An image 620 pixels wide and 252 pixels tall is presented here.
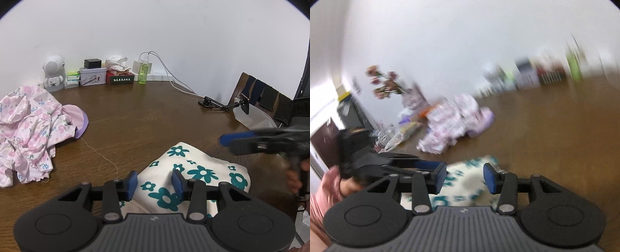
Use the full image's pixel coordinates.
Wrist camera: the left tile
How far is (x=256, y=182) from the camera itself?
23.6cm

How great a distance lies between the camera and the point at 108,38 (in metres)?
0.448

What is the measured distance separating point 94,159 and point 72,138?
0.074m

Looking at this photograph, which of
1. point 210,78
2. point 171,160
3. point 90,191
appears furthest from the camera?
point 210,78

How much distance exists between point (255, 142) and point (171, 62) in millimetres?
675

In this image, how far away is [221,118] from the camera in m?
0.443

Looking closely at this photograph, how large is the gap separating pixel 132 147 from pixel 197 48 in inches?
29.34

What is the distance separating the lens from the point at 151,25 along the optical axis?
1.618ft

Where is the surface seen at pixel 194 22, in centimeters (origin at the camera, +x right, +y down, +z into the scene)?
(21.6, -63.3, 56.4)

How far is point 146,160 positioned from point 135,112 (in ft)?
0.532

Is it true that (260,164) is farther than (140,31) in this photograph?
No

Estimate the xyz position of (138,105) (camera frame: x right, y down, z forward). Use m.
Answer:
(-0.047, -0.098, 0.398)

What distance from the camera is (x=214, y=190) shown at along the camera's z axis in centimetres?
9.0

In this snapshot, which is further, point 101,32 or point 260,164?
point 101,32

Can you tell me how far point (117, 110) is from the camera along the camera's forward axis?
0.357 m

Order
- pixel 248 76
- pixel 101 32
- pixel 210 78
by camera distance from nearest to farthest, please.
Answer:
pixel 101 32 < pixel 248 76 < pixel 210 78

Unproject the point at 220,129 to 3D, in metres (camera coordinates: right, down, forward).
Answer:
(0.185, -0.031, 0.380)

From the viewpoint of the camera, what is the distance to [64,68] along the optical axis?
0.430 m

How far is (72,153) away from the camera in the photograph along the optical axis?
8.52 inches

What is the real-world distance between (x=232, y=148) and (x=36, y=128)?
298 mm

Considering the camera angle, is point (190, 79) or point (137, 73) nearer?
point (137, 73)

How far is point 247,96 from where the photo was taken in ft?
2.443

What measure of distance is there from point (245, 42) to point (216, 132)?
110.0 cm
